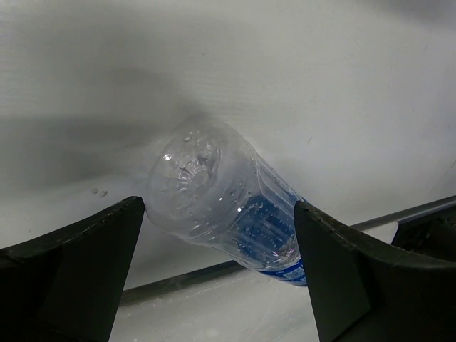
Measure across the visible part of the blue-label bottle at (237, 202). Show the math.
Actual span ≈ 7.7 cm
Edges: (218, 250), (258, 155)
Apparent span = √((258 − 218)² + (250 − 155)²) = 103 px
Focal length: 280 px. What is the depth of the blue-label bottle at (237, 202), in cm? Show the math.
Distance = focal length × actual span / apparent span = 280 × 7.7 / 103 = 20.9 cm
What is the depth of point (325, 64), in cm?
21.0
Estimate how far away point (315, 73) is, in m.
0.21
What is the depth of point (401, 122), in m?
0.29
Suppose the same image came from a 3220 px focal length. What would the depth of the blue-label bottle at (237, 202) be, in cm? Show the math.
Distance = focal length × actual span / apparent span = 3220 × 7.7 / 103 = 240.7 cm
